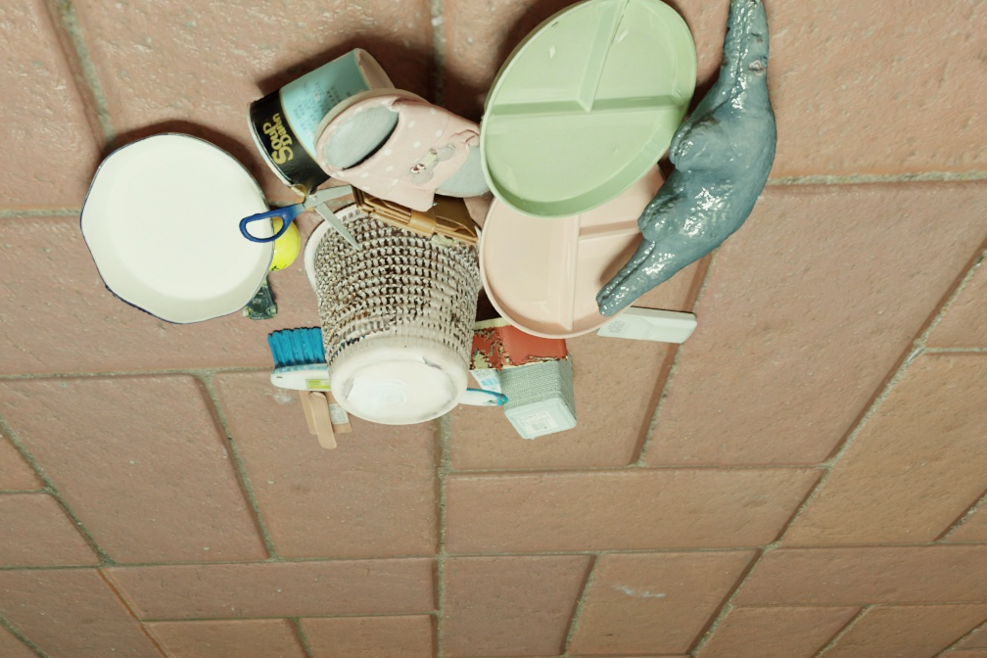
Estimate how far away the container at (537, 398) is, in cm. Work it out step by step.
Edges: (531, 362), (544, 435)
Real size across the view ~ 10.0 cm
Apparent size = sqrt((544 - 531)**2 + (435 - 362)**2) = 74 px
Focal length ~ 900 px
Distance = focal length * real size / apparent size = 900 * 10.0 / 74 = 121.6 cm
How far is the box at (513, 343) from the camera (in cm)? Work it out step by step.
Edges: (472, 343), (566, 344)
Real size across the view ~ 11.4 cm
Apparent size = sqrt((566 - 472)**2 + (344 - 343)**2) = 94 px
Distance = focal length * real size / apparent size = 900 * 11.4 / 94 = 109.1 cm
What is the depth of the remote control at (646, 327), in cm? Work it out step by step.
Edges: (604, 324), (692, 332)
Real size across the view ~ 11.7 cm
Apparent size = sqrt((692 - 604)**2 + (332 - 324)**2) = 88 px
Distance = focal length * real size / apparent size = 900 * 11.7 / 88 = 119.7 cm
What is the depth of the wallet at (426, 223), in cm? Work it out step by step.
Edges: (355, 201), (475, 223)
Real size across the view ~ 12.8 cm
Apparent size = sqrt((475 - 355)**2 + (223 - 201)**2) = 122 px
Distance = focal length * real size / apparent size = 900 * 12.8 / 122 = 94.4 cm
